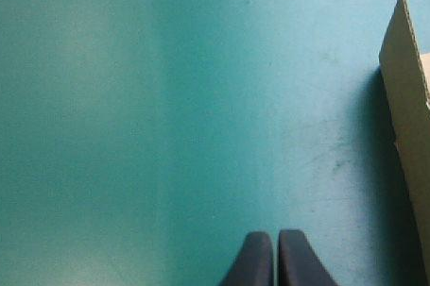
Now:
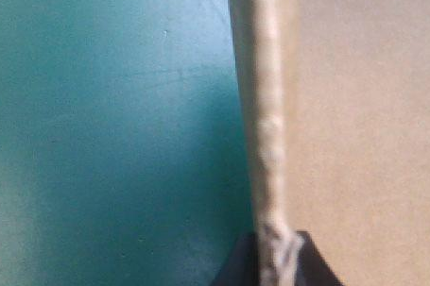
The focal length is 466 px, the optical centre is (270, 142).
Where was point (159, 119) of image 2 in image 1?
hidden
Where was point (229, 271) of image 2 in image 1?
on the gripper
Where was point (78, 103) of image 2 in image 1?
[356, 134]
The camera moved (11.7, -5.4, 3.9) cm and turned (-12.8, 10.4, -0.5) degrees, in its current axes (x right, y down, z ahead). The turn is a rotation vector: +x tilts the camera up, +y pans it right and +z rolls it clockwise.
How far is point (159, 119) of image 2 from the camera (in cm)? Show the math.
Same point in image 1: hidden, so can't triangulate
Depth ≈ 29.0 cm
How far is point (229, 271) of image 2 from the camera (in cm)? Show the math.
Same point in image 1: it moves with the camera, so can't triangulate
Depth ≈ 9.5 cm
